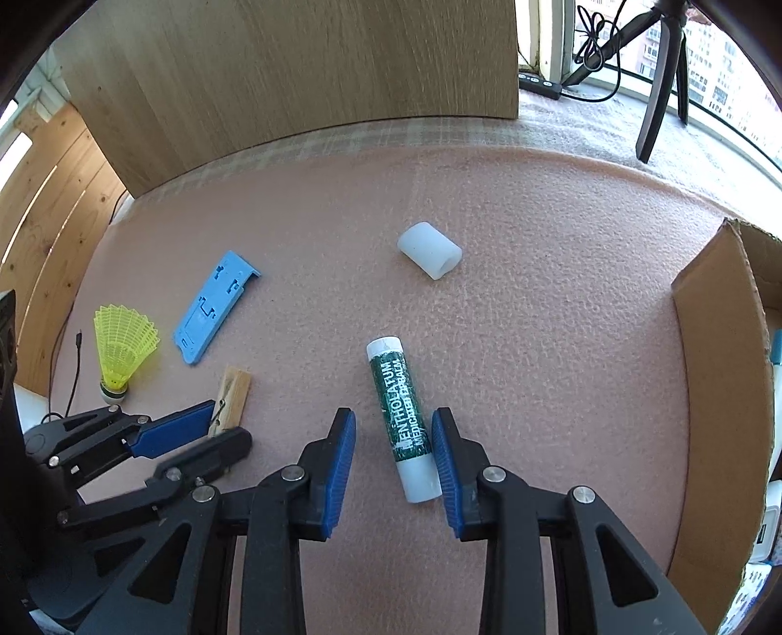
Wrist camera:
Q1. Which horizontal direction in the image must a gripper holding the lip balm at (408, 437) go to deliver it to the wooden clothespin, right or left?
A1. Left

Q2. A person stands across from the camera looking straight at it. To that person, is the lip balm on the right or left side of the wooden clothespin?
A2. Left

